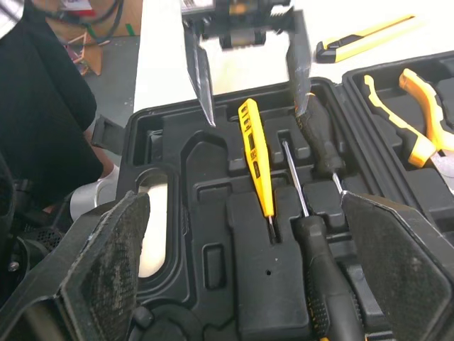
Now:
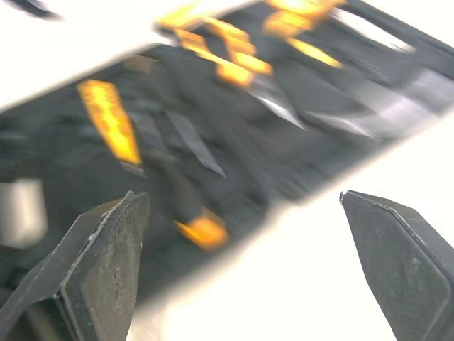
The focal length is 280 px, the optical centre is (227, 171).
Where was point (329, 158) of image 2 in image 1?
out of view
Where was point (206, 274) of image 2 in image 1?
out of view
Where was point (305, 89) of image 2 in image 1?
out of view
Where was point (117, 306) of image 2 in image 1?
on the gripper
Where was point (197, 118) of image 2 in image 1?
hidden
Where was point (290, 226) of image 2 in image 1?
out of view
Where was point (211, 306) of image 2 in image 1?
out of view
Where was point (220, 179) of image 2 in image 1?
hidden
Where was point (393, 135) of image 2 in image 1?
out of view
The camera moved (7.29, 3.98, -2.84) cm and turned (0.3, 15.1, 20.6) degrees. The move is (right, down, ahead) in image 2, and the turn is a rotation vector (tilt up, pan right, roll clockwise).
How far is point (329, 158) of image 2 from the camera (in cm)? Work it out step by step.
Match in image 1: out of view, so can't triangulate
Estimated depth ≈ 20.2 cm
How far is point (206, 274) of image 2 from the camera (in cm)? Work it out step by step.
Match in image 1: out of view, so can't triangulate
Estimated depth ≈ 18.3 cm
